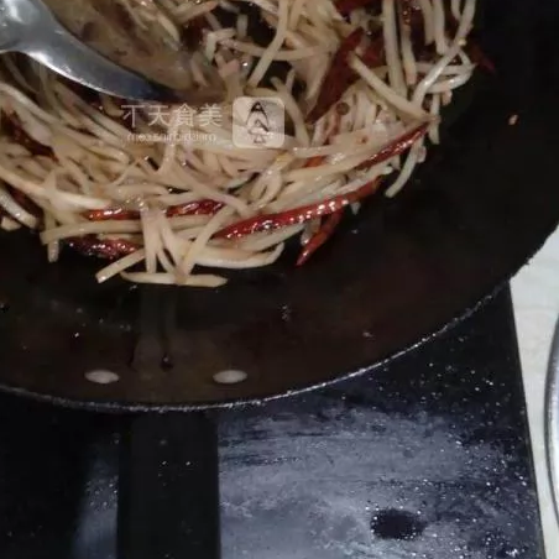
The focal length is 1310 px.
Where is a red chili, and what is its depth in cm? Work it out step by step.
Pixel: (294, 214)
Endpoints: (213, 238), (376, 188)
Size in the image = √((376 - 213)² + (238 - 188)²) = 170 px
Real size ≈ 6.3 cm
Distance = focal length · real size / size in the image = 1310 · 6.3 / 170 = 48.5 cm
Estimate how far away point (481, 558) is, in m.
0.471
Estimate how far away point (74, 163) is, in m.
0.490
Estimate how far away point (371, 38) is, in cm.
52.5
